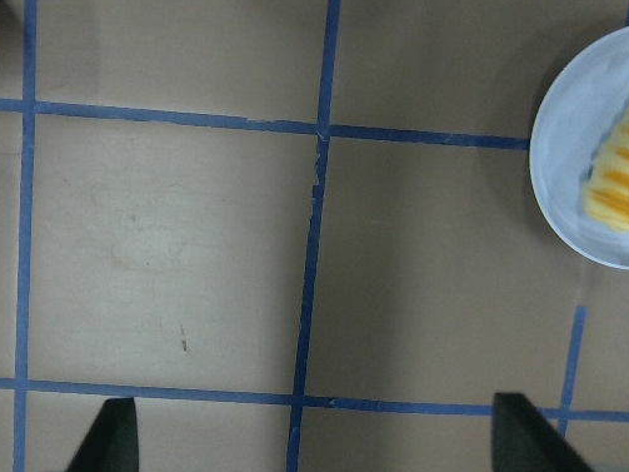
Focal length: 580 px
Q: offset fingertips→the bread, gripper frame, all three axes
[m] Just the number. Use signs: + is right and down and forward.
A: (0.263, -0.030, 0.299)
